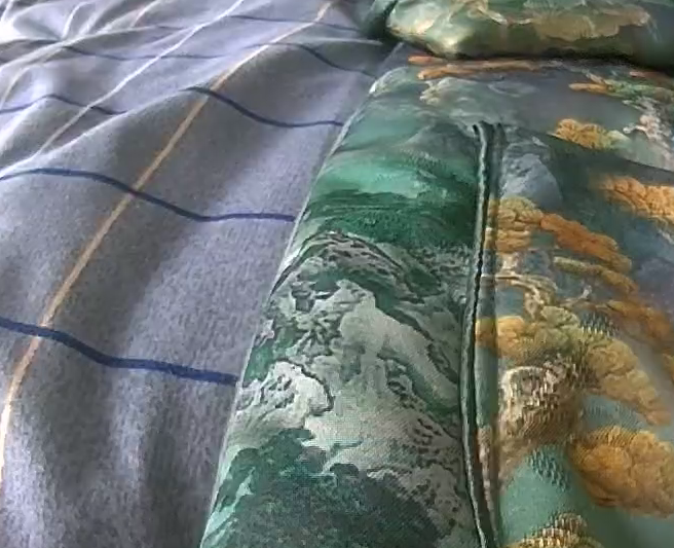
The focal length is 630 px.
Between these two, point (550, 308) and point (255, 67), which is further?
point (255, 67)

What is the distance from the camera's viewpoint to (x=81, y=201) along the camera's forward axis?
0.545ft

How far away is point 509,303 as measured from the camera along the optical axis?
0.11m

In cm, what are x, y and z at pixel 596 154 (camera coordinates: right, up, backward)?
(6.5, 3.4, -15.7)

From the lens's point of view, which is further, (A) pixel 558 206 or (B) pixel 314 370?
(A) pixel 558 206

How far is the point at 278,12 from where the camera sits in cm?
29.7

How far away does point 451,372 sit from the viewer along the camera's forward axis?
0.10 m

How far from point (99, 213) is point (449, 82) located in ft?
0.35

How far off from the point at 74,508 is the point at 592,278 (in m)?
0.11

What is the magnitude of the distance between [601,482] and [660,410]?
20 mm

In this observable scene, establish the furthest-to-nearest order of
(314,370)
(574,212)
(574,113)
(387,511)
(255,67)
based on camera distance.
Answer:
1. (255,67)
2. (574,113)
3. (574,212)
4. (314,370)
5. (387,511)

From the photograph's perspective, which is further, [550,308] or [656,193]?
[656,193]

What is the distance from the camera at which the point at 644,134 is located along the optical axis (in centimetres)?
17.4

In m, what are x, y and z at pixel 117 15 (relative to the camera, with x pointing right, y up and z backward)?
(-0.124, 0.143, -0.314)

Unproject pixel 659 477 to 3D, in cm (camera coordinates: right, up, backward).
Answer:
(4.9, -3.0, -8.5)

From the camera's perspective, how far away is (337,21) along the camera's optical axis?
0.29m

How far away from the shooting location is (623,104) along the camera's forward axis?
0.629ft

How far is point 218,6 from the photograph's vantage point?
1.012 ft

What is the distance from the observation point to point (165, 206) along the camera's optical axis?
168 mm

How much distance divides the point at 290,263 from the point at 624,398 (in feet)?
0.22

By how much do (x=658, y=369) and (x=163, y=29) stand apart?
0.27 m

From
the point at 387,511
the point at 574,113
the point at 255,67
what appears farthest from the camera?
the point at 255,67

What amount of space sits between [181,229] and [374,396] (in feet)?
0.28
